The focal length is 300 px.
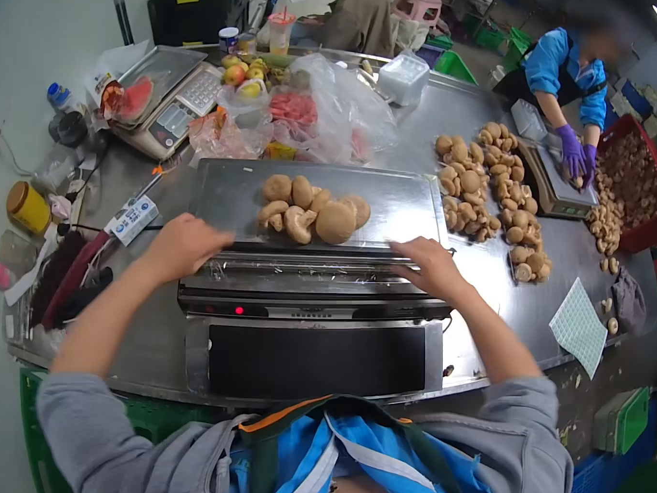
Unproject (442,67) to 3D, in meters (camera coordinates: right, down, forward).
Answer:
(1.104, -1.789, 2.392)

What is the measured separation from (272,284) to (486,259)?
0.607 metres

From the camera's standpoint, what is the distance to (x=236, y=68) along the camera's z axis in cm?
75.1

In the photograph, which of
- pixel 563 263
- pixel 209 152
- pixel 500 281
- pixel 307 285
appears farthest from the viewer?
pixel 563 263

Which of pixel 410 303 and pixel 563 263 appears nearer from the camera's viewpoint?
pixel 410 303

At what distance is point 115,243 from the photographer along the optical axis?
61.3 centimetres

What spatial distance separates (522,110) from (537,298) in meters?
0.832

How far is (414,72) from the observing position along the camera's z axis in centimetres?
86.9

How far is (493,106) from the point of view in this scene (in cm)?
106.6

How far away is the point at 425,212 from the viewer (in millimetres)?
558

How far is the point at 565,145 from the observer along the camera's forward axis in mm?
785

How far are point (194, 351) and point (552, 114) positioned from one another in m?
1.295

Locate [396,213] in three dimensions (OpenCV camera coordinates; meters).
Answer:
(0.126, -0.062, 0.544)

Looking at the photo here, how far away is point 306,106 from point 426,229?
51.9cm

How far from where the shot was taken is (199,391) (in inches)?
17.66

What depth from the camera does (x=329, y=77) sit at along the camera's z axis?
0.751 m

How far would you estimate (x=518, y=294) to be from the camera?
2.373ft

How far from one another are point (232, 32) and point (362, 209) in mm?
825

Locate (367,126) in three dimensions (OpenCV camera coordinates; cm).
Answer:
(9.7, -31.3, 72.2)

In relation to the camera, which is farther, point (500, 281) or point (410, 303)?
point (500, 281)

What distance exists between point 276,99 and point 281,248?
551mm

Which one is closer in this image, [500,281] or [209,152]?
[209,152]

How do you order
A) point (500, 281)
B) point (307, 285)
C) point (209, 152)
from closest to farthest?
point (307, 285), point (209, 152), point (500, 281)
